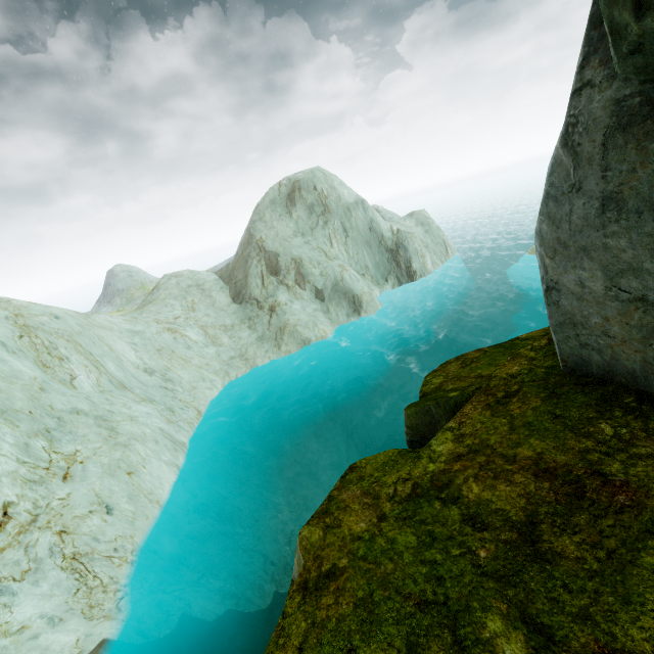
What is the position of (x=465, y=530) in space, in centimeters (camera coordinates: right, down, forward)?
(123, 181, 290)

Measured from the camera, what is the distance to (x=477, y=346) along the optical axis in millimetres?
33969

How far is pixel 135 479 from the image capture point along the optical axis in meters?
13.3

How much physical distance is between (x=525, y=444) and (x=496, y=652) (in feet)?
6.04

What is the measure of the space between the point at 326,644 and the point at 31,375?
16353 mm

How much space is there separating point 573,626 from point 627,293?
2.61 meters

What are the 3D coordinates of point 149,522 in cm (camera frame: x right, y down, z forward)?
(-684, 755, 1261)

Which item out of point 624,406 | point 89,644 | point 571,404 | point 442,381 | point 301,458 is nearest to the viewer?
point 624,406

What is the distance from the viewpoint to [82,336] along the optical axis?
1688 cm

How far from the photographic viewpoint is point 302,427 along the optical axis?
74.3 ft

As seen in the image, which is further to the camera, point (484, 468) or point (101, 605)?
point (101, 605)

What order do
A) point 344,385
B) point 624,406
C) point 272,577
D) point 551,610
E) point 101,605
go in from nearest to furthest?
point 551,610, point 624,406, point 101,605, point 272,577, point 344,385

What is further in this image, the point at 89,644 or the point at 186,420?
the point at 186,420

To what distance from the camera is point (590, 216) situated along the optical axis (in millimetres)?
3002

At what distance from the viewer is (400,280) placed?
34.1 meters

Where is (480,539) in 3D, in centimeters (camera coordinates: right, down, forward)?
(130, 180, 277)

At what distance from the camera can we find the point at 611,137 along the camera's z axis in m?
2.64

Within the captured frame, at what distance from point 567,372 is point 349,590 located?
132 inches

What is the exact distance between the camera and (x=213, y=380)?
22.3 m

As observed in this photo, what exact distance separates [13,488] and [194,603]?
709 centimetres

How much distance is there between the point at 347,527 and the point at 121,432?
46.6 feet

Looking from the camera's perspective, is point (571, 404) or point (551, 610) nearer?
point (551, 610)

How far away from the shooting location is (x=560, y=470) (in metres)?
2.93
